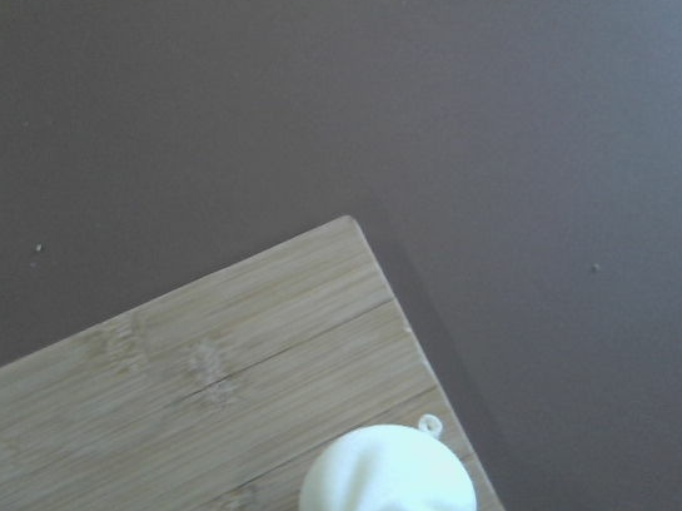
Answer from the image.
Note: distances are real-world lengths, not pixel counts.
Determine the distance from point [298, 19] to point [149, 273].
12.2 cm

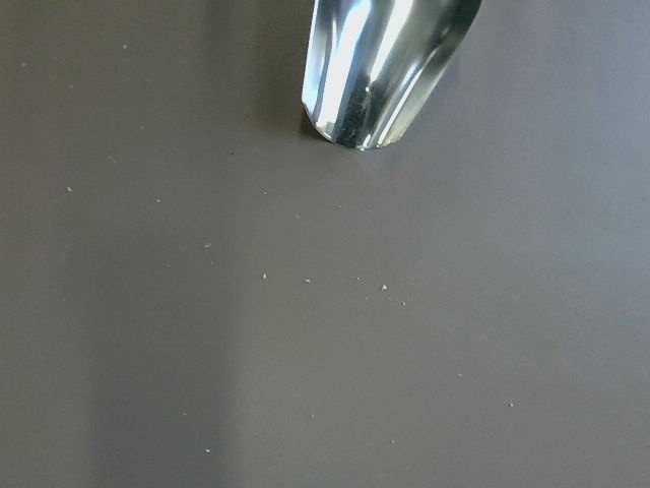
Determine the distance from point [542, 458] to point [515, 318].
10.1 cm

